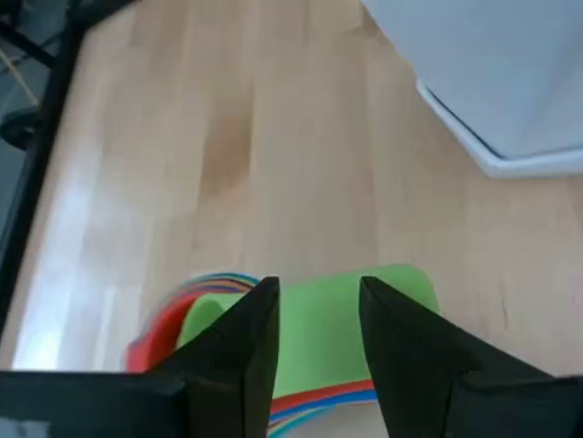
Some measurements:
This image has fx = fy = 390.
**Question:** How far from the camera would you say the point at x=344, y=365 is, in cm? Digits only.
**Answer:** 13.1

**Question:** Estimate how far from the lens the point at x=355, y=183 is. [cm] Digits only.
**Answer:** 25.2

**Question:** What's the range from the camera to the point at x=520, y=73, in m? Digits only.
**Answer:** 0.134

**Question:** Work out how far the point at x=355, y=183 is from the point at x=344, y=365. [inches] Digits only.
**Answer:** 5.6

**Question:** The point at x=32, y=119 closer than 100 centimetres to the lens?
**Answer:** Yes

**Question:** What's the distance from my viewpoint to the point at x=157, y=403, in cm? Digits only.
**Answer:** 3.5

